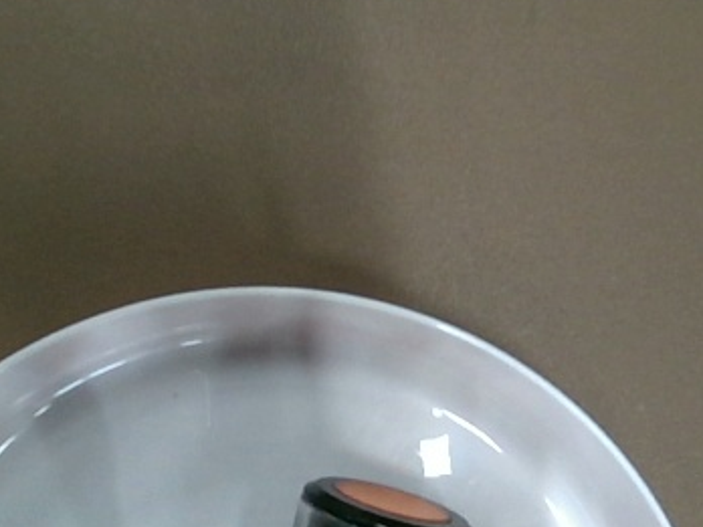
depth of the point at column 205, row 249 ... 166 millimetres
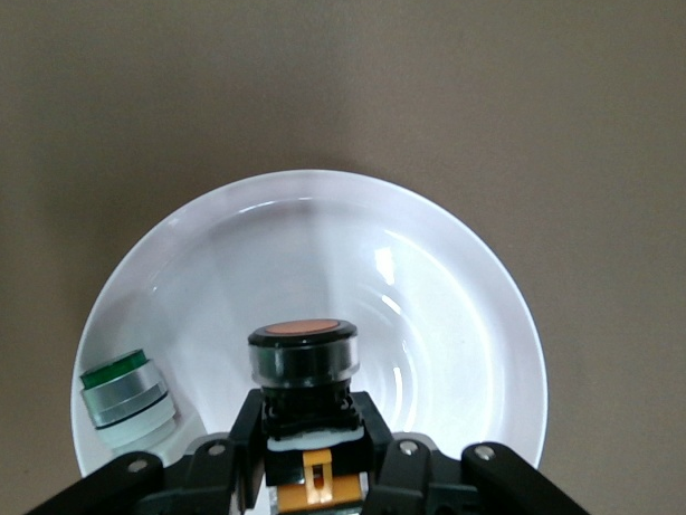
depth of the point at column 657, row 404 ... 192 millimetres
